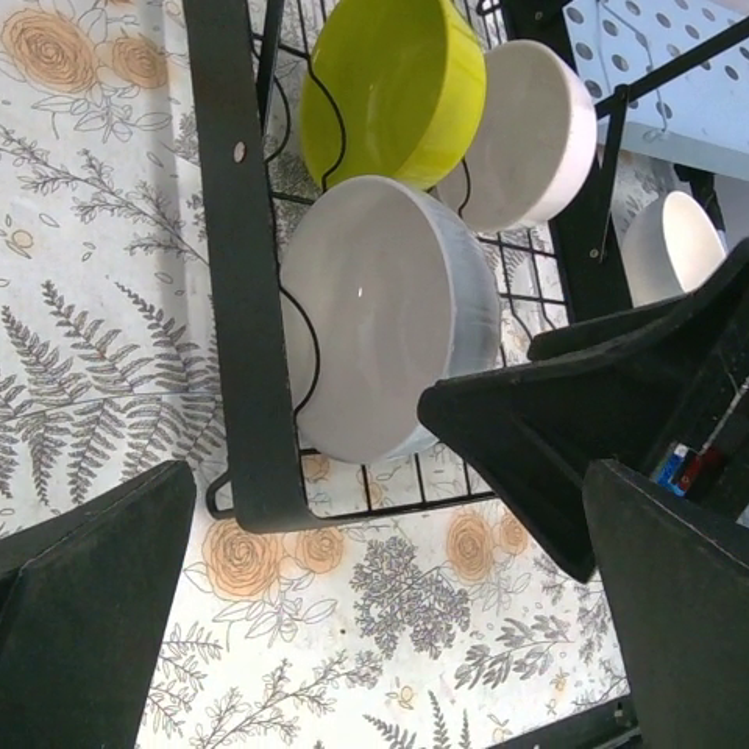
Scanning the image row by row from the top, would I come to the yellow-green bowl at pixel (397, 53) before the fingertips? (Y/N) Y.
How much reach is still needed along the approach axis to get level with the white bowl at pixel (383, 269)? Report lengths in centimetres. 14.1 cm.
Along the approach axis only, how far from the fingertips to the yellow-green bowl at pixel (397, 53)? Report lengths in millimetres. About 268 mm along the axis.
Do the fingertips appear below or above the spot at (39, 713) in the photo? The fingertips appear above the spot at (39, 713) in the photo.
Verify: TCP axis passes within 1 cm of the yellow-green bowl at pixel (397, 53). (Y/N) N
